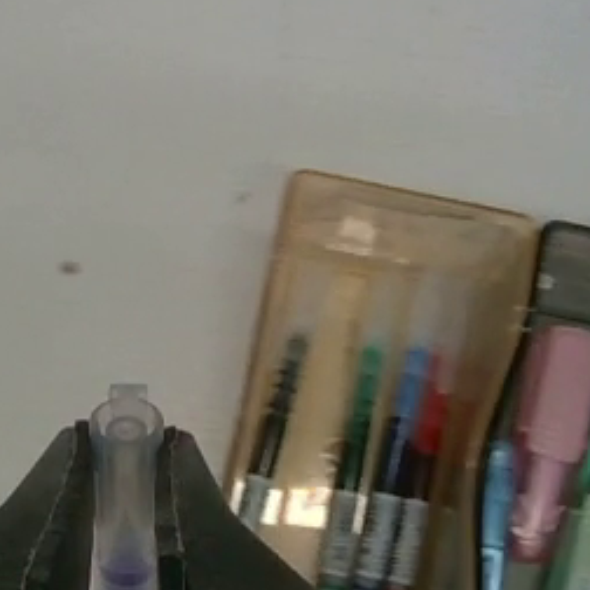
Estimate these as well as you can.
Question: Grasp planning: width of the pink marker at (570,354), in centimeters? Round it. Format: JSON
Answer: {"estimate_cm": 2}

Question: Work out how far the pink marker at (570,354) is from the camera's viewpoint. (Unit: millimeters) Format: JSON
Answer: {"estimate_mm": 330}

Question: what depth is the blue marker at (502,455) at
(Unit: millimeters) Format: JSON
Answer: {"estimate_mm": 321}

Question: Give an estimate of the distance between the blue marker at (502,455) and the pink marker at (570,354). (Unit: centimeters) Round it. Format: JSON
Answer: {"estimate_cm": 5}

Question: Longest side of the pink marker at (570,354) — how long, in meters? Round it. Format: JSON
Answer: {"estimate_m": 0.09}

